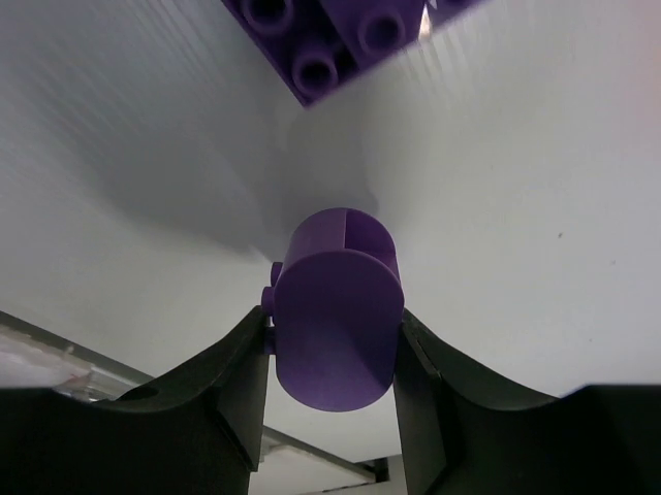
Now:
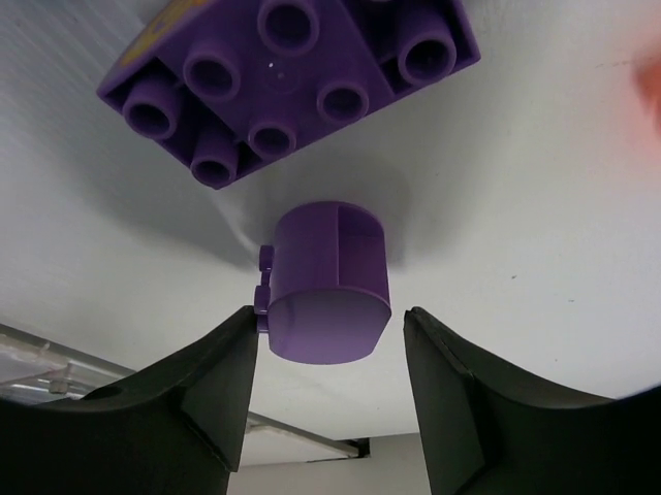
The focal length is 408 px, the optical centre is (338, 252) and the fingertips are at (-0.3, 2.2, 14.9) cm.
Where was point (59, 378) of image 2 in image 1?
[80, 387]
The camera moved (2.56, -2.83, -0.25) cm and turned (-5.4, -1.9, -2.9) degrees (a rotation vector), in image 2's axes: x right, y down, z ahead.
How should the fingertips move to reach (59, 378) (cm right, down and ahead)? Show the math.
In image 1: (80, 387)
Lens distortion: small
With the camera's turn undone = (80, 387) rotated by (5.4, 1.9, 2.9) degrees = (99, 331)
Disparity in y = 331 - 378 = -47 px
Pixels from centre = 331 - 252 = 79 px
Depth = (focal length * move down - pixels from centre * move ahead) / disparity = (408 * (-2.83) - 79 * (-0.25)) / (-47) = (-1154.64 - (-19.75)) / (-47) = -1134.89 / (-47) = 24.1 cm
Right of the camera ≈ -16.8 cm
Down from the camera ≈ 7.6 cm
Offset = (right, down, depth) - fingertips = (-16.8, 7.6, 24.1) - (-0.3, 2.2, 14.9) = (-16.5, 5.4, 9.2) cm
Between the fingers? no
